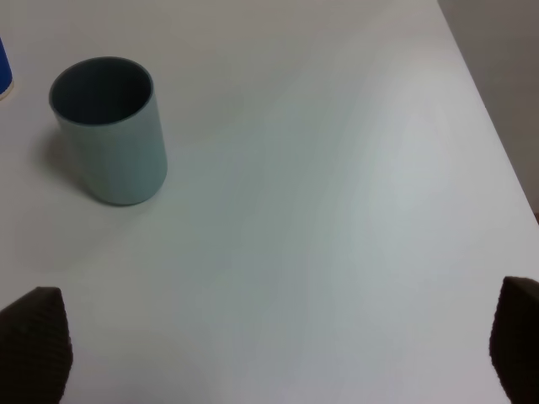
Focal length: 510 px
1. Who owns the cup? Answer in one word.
Unknown
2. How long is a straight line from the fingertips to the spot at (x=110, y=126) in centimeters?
22.8 centimeters.
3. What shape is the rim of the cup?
The rim of the cup is round.
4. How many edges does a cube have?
A cube has twelve edges.
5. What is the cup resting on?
The cup is resting on a plain, pale tabletop.
